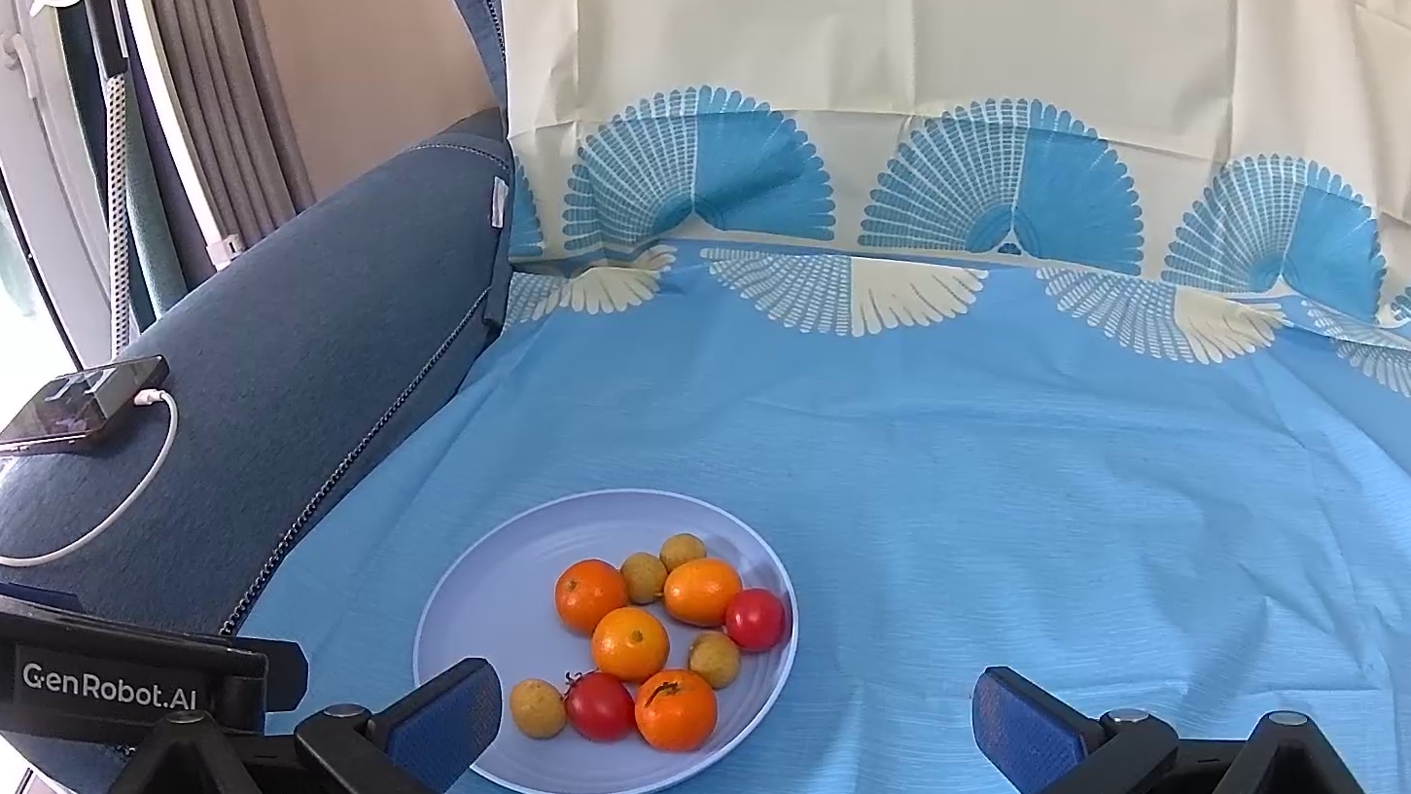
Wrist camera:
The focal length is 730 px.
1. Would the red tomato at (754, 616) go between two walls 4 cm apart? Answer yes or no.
yes
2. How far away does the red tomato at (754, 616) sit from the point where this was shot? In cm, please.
34.6 cm
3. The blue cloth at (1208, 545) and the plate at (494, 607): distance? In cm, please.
42.0 cm
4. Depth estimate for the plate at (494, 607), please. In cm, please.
38.4 cm
